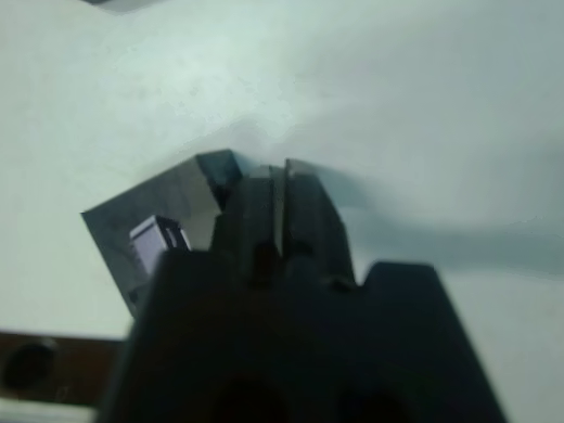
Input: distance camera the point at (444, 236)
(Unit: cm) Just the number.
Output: 11.0
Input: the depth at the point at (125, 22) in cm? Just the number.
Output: 11.7
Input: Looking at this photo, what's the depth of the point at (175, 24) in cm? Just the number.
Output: 11.3
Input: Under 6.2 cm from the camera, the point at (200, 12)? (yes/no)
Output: no
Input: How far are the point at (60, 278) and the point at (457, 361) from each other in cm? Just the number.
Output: 17.9
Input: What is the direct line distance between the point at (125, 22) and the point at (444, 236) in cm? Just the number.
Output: 14.0
